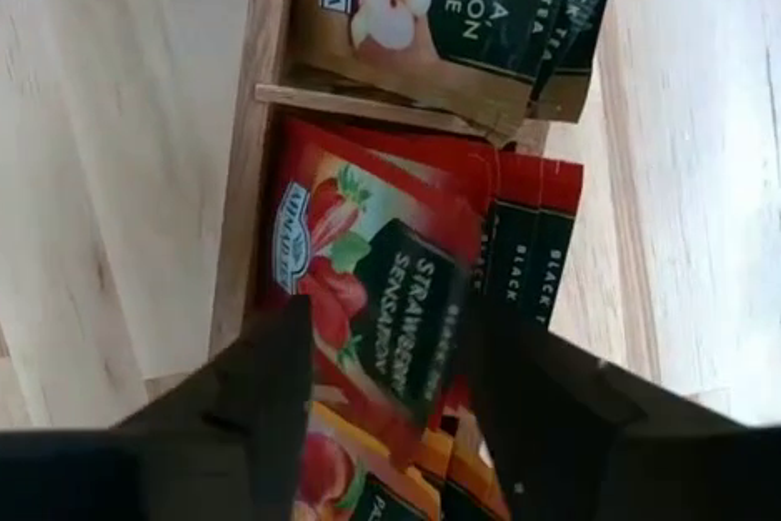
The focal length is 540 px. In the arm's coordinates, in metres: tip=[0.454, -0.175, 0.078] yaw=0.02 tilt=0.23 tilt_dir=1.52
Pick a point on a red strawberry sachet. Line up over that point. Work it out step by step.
Red strawberry sachet: at (375, 282)
Going straight down, the gripper lands at: (386, 284)
Error right in the image: about -0.003 m
Error up in the image: about 0.000 m
Image right, in the arm's axes = (cos(yaw), sin(yaw)) = (cos(0.02), sin(0.02)) = (1.000, 0.020)
Image up, in the arm's axes = (-sin(yaw), cos(yaw)) = (-0.020, 1.000)
Move = error right * image right + error up * image up = -0.003 * (1.000, 0.020) + 0.000 * (-0.020, 1.000) = (-0.003, 0.000) m
Goal = tip + move = (0.454, -0.175) + (-0.003, 0.000) = (0.451, -0.175) m
Distance to move = sqrt((-0.003)^2 + 0.000^2) = 0.003 m
Lined up to begin with (within 0.02 m)? 0.003 < 0.02, so yes
